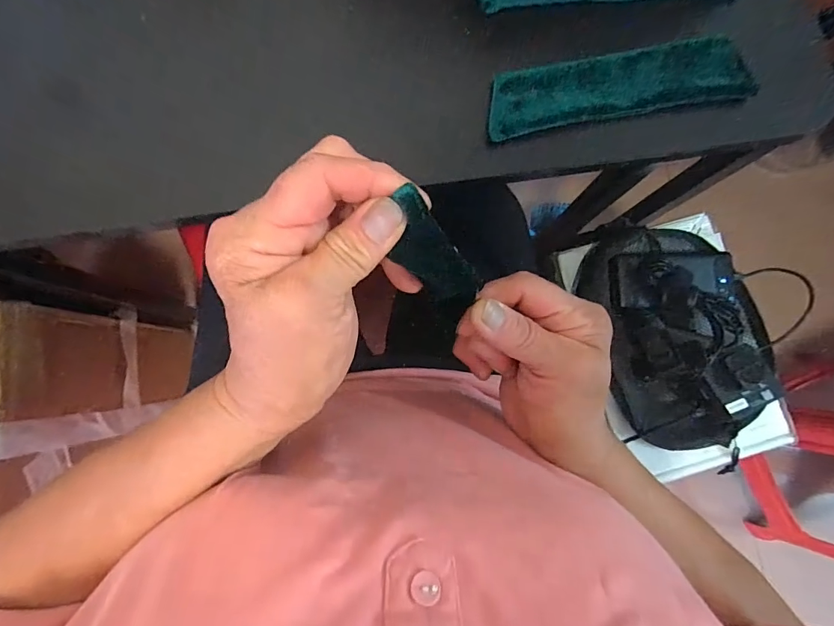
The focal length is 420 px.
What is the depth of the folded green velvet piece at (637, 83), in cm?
28.3
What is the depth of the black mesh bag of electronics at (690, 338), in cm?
51.9
